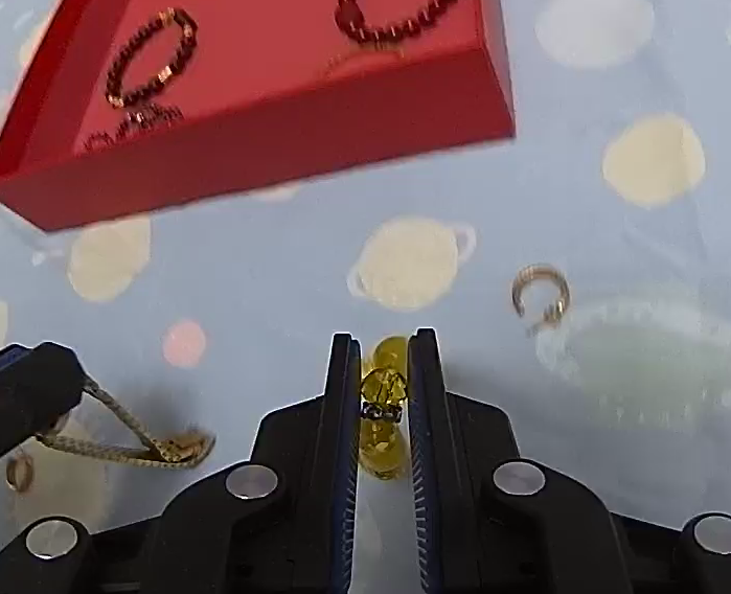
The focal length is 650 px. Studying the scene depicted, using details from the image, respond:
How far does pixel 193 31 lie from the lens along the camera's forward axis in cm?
32.4

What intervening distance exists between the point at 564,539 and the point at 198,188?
225mm

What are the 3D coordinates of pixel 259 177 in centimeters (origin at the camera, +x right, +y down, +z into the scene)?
(-4.2, -4.6, 24.9)

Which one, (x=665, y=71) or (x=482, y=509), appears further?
(x=665, y=71)

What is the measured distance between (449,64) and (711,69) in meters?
0.099

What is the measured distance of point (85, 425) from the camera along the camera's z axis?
0.807 feet

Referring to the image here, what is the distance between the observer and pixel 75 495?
0.236m

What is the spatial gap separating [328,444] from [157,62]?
30.5 cm

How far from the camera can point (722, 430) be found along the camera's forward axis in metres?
0.156

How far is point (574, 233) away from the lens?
197 mm

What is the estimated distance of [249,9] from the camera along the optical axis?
316 millimetres

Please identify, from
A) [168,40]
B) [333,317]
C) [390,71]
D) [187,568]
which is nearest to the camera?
[187,568]

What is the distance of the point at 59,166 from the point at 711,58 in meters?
0.262

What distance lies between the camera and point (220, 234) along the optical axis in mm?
258

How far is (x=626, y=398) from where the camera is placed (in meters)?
0.171

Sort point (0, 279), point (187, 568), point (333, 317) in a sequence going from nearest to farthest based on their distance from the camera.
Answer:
point (187, 568) < point (333, 317) < point (0, 279)

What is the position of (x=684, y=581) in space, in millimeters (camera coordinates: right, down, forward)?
(35, 33, 62)

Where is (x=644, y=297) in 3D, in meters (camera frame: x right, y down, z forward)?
(0.082, 0.002, 0.180)

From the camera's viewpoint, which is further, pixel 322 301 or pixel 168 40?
pixel 168 40

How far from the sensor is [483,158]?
0.728 feet

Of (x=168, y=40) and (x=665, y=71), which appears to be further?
(x=168, y=40)

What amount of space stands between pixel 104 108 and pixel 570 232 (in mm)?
263

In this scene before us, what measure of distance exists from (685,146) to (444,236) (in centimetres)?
8.7
